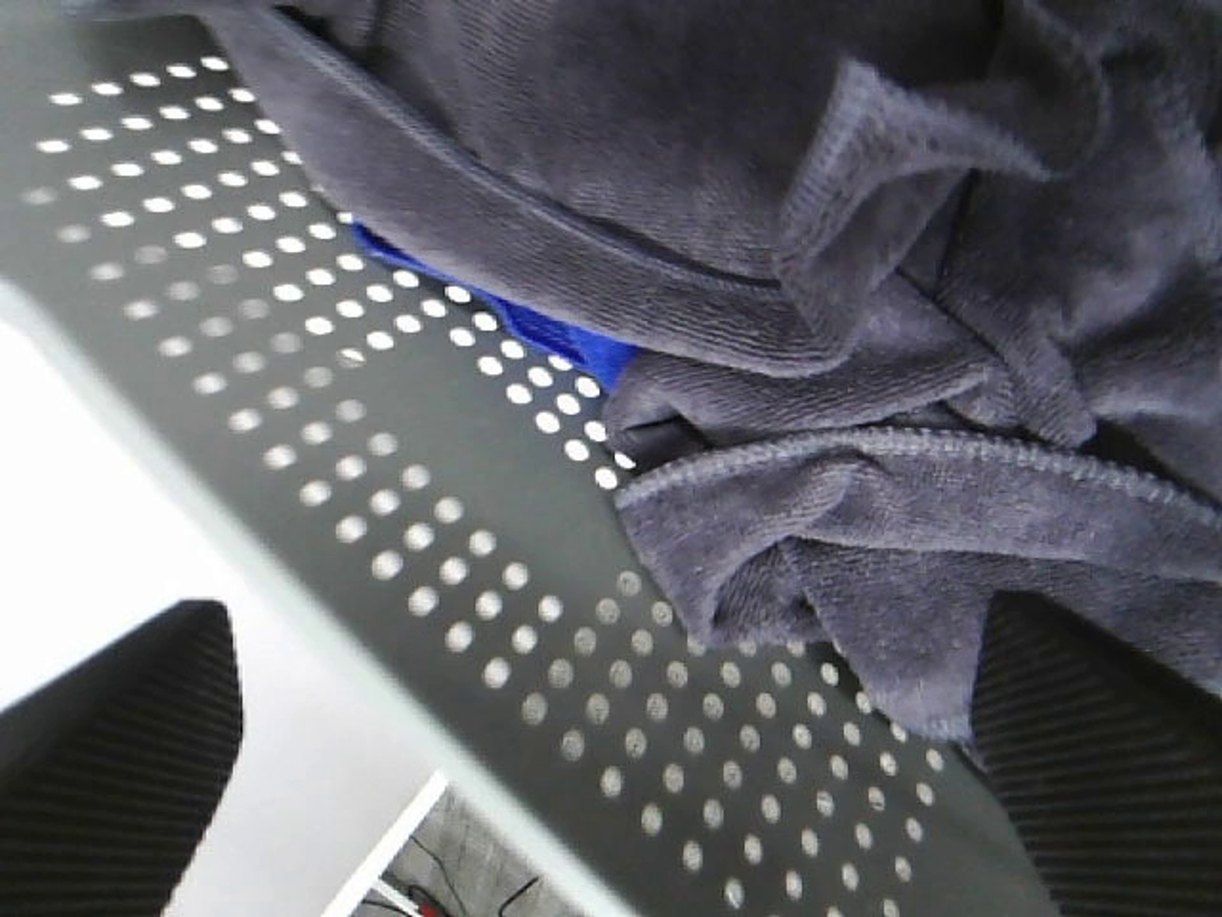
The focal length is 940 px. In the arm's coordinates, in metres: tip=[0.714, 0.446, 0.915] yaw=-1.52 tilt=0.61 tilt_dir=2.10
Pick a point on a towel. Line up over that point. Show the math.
Towel: at (900, 289)
Where the gripper would land: (850, 350)
Gap right in the picture ≈ 0.001 m
Gap up in the picture ≈ 0.002 m
Picture right, in the arm's axes = (cos(yaw), sin(yaw)) = (cos(-1.52), sin(-1.52)) = (0.051, -0.999)
Picture up, in the arm's axes = (-sin(yaw), cos(yaw)) = (0.999, 0.051)
Move = gap right × picture right + gap up × picture up = 0.001 × (0.051, -0.999) + 0.002 × (0.999, 0.051) = (0.002, -0.001) m
New position = tip + move = (0.714, 0.446) + (0.002, -0.001) = (0.716, 0.445) m
Length of the move = √(0.002² + (-0.001)²) = 0.002 m
Lined up already (within 0.02 m)? 0.002 < 0.02, so yes
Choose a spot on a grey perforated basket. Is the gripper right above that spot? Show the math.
Grey perforated basket: at (384, 497)
Where the gripper would land: (850, 350)
Gap right in the picture ≈ -0.077 m
Gap up in the picture ≈ -0.035 m
Picture right, in the arm's axes = (cos(yaw), sin(yaw)) = (cos(-1.52), sin(-1.52)) = (0.051, -0.999)
Picture up, in the arm's axes = (-sin(yaw), cos(yaw)) = (0.999, 0.051)
Move = gap right × picture right + gap up × picture up = -0.077 × (0.051, -0.999) + (-0.035) × (0.999, 0.051) = (-0.039, 0.075) m
New position = tip + move = (0.714, 0.446) + (-0.039, 0.075) = (0.675, 0.521) m
Length of the move = √((-0.039)² + 0.075²) = 0.085 m
Lined up (within 0.02 m)? 0.085 ≥ 0.02, so no
